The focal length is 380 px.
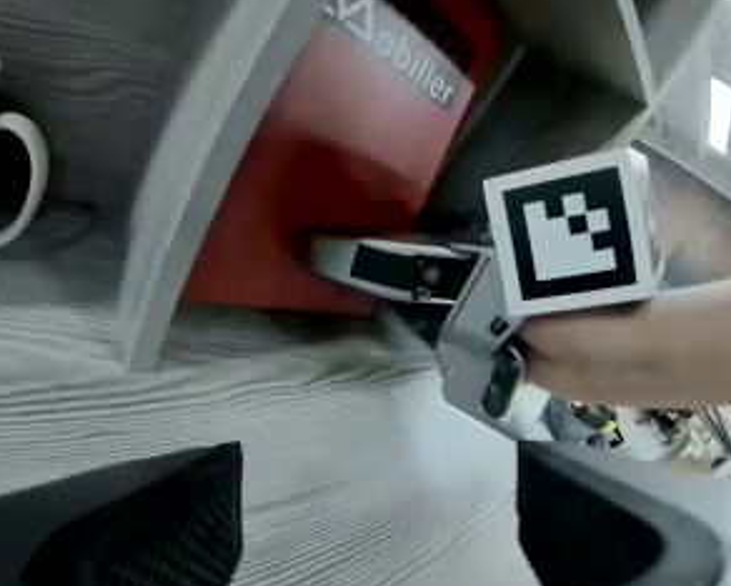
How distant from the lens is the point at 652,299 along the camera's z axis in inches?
6.11

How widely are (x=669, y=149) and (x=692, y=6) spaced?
5.566 meters

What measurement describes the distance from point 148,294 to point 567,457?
154 millimetres

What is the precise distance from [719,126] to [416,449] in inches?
162.56

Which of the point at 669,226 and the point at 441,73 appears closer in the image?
the point at 441,73

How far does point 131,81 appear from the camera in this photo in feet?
0.597

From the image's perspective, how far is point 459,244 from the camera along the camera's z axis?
0.185 m

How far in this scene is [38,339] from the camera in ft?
0.466

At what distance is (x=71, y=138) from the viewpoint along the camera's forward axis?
0.184 metres

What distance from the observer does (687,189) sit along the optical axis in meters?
3.784

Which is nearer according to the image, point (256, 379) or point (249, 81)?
point (249, 81)

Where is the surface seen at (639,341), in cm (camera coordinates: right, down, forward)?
(13.2, 2.6, 15.7)

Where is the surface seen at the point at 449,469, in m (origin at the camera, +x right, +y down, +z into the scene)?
(0.053, 0.114, 0.229)

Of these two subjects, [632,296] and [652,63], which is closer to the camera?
[632,296]

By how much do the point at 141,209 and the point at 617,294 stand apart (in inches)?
8.88

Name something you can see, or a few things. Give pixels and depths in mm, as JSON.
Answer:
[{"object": "grey divider", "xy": [261, 16], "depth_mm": 99}]

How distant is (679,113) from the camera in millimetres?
3181

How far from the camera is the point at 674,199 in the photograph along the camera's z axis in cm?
390.0
